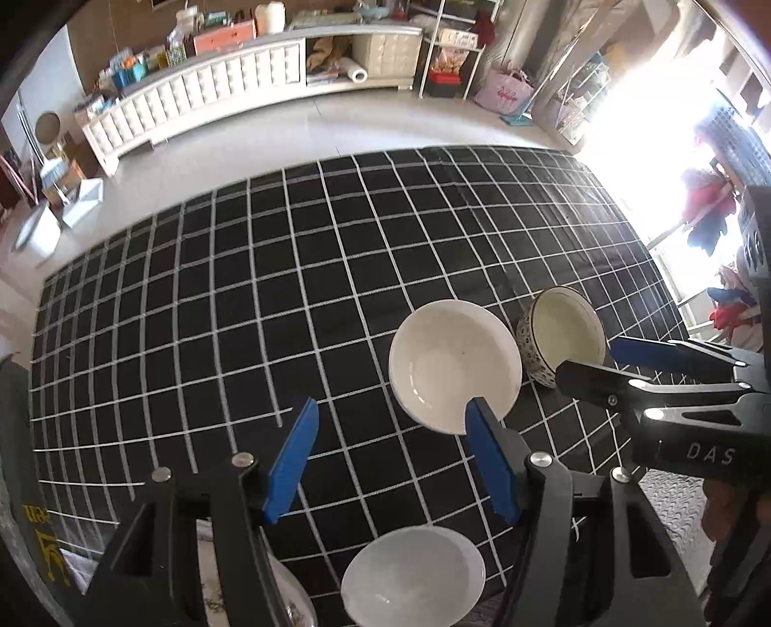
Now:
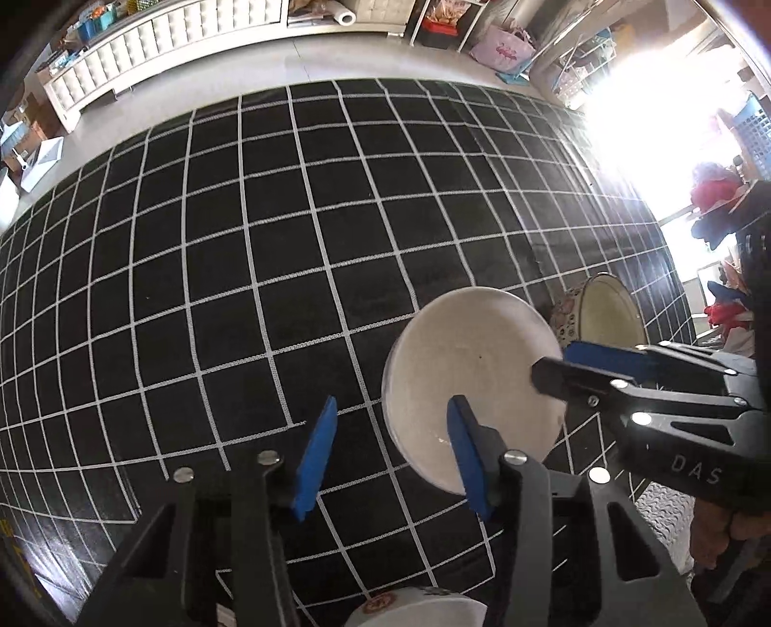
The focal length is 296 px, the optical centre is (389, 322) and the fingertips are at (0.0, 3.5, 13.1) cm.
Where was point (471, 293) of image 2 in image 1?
[445, 305]
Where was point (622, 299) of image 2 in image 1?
[582, 309]
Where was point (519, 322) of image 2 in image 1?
[484, 326]
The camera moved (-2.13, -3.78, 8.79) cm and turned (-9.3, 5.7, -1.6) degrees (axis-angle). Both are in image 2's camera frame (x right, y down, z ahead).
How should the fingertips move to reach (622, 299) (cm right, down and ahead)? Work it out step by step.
Match in image 1: (582, 309)
Lens distortion: too large to triangulate
Estimated depth ≈ 19.9 cm
Right of the camera ≈ 20.3 cm
Down from the camera ≈ -2.1 cm
Offset = (right, down, depth) − fingertips = (20.3, -2.1, 19.9) − (0.0, 3.5, 13.1) = (20.3, -5.6, 6.8) cm
Is that point where the fingertips would close? no
